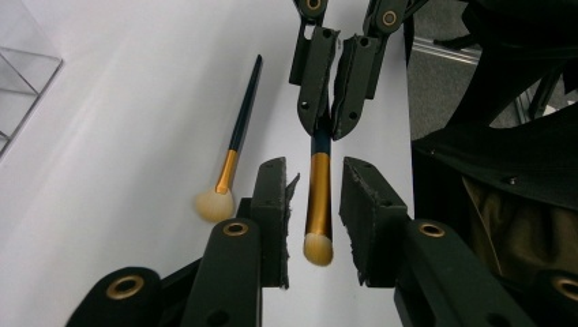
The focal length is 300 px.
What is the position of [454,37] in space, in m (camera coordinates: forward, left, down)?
(1.299, -0.732, -0.559)

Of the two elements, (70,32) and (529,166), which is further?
(529,166)

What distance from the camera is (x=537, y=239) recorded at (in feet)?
0.941

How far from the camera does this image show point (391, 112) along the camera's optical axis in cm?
27.5

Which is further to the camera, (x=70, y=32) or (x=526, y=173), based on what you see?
(x=526, y=173)

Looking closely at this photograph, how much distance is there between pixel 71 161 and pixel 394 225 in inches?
9.17

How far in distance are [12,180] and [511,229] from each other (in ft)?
1.437

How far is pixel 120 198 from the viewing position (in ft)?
0.681

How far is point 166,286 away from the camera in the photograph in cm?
6.3

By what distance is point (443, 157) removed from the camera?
38.5cm

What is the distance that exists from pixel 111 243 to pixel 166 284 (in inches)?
6.31

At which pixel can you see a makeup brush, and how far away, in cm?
[233, 153], 22.6 cm

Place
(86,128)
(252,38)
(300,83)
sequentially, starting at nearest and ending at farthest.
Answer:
(300,83) < (86,128) < (252,38)

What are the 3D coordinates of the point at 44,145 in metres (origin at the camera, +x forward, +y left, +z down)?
(0.217, 0.181, -0.014)

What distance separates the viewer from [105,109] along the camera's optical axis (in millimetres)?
236

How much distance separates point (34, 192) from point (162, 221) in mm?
89

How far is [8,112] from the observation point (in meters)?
0.214

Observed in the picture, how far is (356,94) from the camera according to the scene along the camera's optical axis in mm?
111
